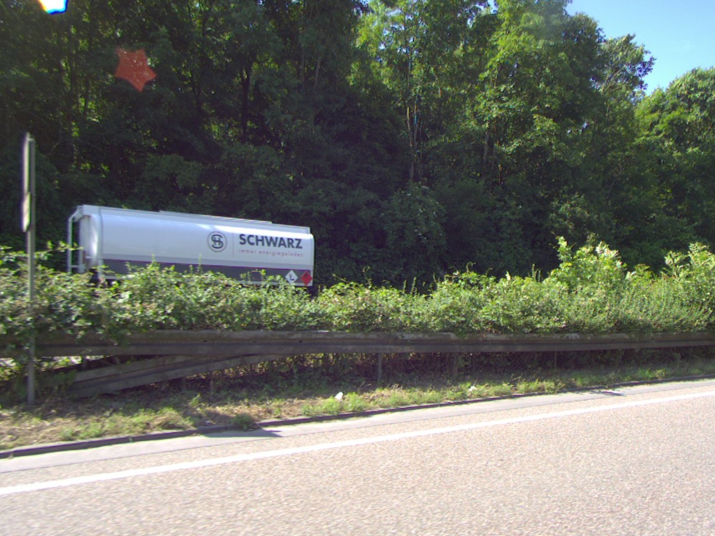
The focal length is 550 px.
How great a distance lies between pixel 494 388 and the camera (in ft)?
27.1

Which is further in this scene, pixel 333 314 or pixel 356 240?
pixel 356 240

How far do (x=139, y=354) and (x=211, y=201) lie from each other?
2151cm

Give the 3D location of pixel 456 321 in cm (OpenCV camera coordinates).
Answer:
(157, 82, 879)

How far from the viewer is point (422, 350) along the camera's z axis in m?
9.27

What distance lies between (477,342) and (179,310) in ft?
15.7

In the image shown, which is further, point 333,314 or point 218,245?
point 218,245

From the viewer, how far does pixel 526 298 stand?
32.3 ft

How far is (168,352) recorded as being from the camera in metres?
6.78

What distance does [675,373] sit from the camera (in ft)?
35.7

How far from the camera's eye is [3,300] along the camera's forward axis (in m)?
5.99

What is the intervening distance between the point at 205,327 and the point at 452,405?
3.39 meters

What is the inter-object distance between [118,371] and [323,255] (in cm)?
981

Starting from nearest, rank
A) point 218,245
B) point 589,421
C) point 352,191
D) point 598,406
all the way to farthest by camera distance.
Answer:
point 589,421, point 598,406, point 218,245, point 352,191

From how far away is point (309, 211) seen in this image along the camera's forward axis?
3028 centimetres

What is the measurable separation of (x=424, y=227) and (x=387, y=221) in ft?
7.37

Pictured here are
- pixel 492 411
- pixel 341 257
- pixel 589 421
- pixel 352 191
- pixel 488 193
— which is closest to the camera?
pixel 589 421

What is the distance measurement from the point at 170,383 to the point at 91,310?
57.7 inches

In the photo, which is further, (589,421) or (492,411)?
(492,411)

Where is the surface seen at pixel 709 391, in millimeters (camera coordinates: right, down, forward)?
(5655, 1919, 9090)

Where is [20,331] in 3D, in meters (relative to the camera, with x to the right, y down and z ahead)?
(-3.64, 0.65, 5.76)

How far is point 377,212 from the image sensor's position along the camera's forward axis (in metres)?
27.4

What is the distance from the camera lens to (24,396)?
19.0ft
